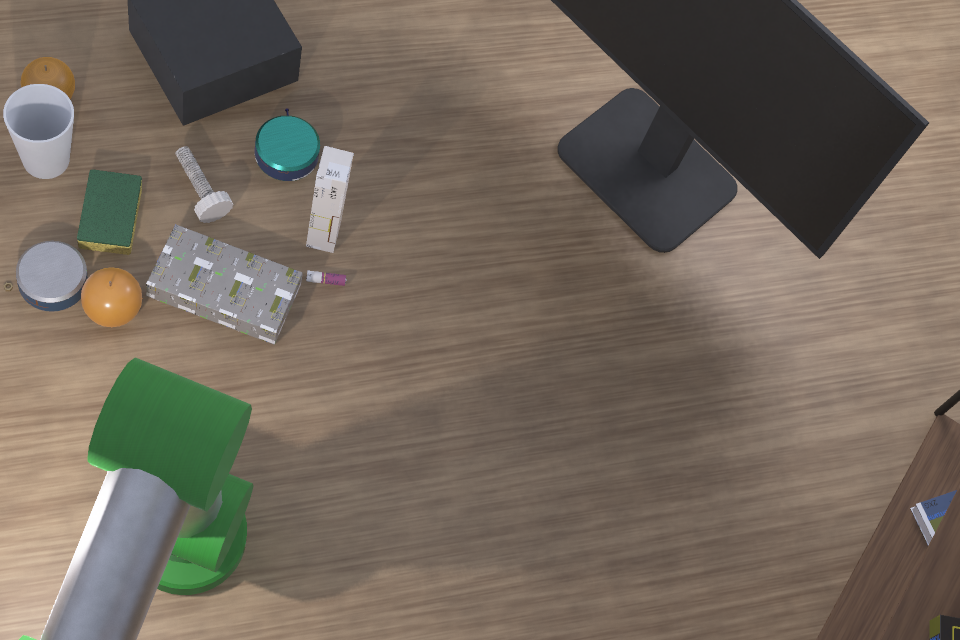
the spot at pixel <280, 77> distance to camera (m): 2.1
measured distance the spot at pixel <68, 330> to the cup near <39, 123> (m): 0.3
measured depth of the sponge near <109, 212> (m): 2.0
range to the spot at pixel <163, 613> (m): 1.9
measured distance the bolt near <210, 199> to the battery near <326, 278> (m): 0.2
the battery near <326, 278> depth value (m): 2.1
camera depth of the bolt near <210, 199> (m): 2.0
